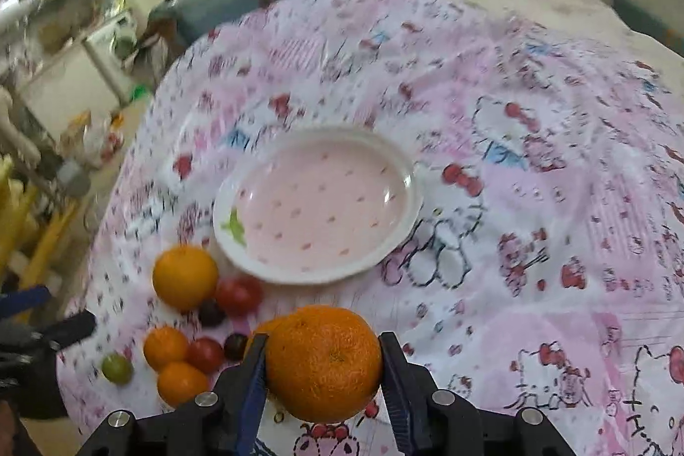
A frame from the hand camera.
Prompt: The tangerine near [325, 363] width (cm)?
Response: 4.0 cm

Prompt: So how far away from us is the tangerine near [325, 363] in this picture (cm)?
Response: 9.2 cm

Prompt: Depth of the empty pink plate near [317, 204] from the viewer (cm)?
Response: 30.3 cm

